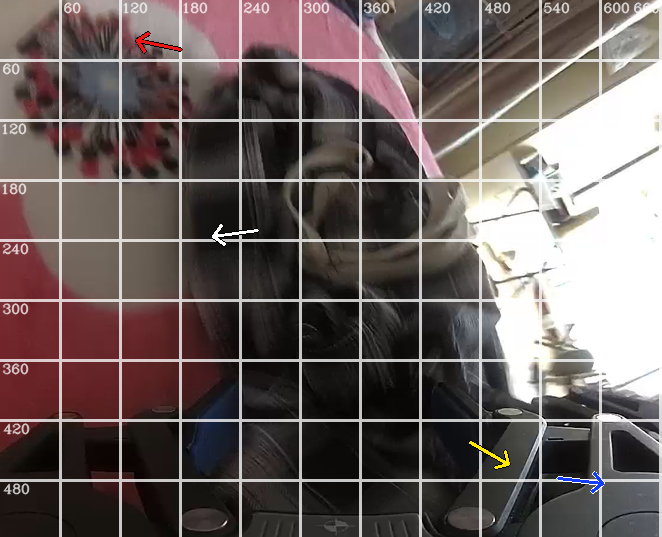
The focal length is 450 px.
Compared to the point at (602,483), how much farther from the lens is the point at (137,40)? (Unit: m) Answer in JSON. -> {"value_m": 0.183}
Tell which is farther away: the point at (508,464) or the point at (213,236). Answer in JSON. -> {"value": "point at (213,236)"}
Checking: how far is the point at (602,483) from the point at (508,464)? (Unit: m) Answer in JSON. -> {"value_m": 0.019}
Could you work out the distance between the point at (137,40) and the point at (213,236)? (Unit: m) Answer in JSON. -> {"value_m": 0.161}
